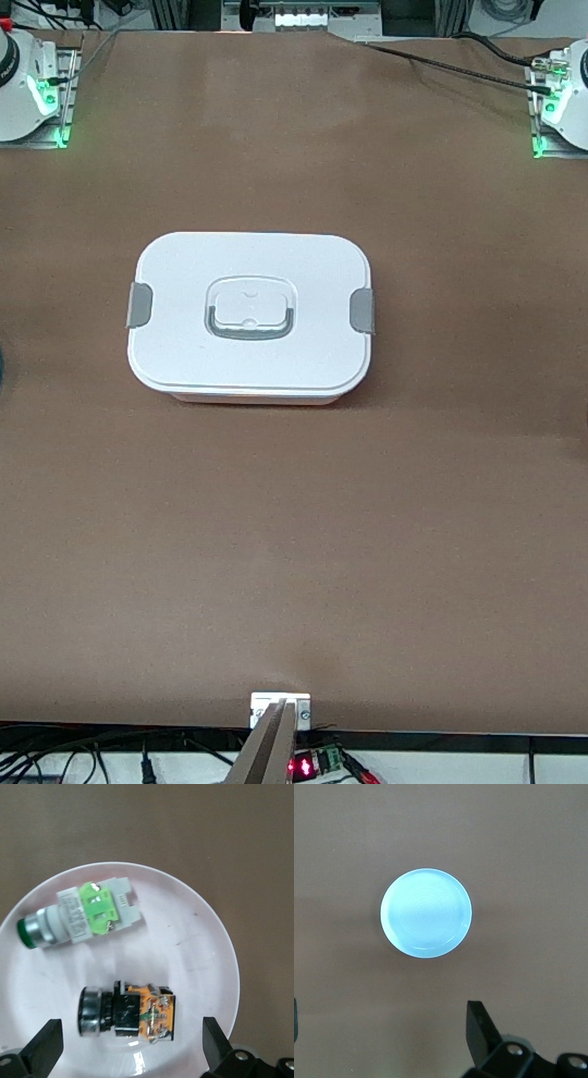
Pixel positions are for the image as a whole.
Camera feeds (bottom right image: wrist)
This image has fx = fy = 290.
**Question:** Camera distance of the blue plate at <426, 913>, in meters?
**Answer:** About 0.599 m.

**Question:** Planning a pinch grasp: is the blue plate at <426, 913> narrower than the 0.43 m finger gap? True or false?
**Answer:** True.

